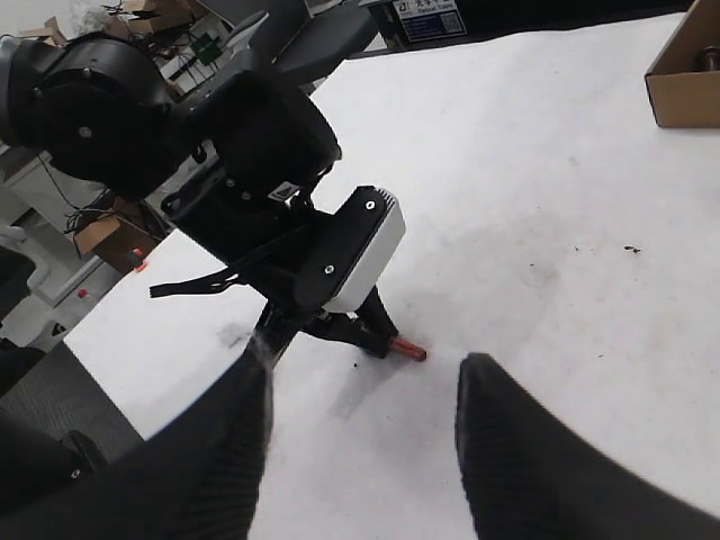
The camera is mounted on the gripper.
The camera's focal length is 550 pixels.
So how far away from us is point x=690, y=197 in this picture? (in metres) 0.384 m
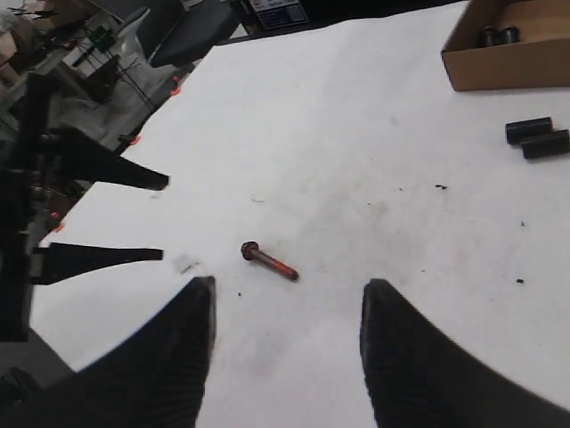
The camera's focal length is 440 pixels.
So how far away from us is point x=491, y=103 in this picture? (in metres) 0.431 m
